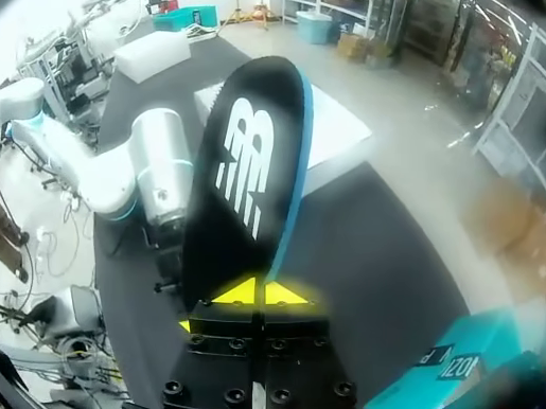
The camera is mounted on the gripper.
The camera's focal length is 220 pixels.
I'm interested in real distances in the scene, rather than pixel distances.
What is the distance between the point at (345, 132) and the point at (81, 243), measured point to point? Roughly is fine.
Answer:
1737 mm
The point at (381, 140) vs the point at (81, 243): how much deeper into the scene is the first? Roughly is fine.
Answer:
581 mm
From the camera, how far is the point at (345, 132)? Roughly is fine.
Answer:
445 mm
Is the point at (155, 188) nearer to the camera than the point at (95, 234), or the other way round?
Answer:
the point at (155, 188)
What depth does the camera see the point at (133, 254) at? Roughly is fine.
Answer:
395 mm
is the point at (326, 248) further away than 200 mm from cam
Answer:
yes
